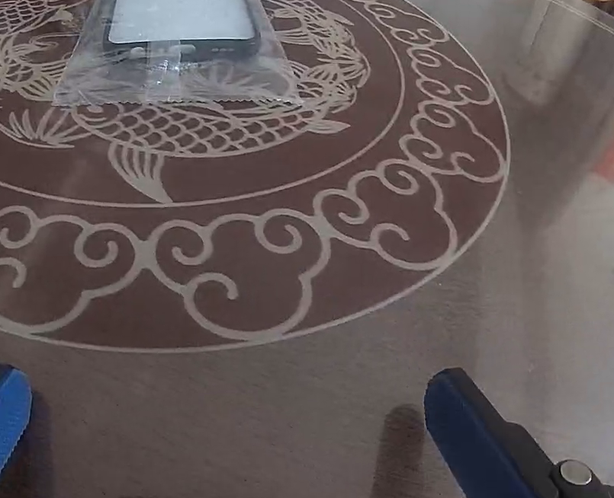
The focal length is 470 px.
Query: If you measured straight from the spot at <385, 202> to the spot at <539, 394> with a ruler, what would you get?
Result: 0.086 m
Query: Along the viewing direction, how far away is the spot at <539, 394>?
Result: 0.134 m
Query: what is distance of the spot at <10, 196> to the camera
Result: 0.137 m
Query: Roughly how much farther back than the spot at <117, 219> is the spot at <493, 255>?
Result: 0.022 m
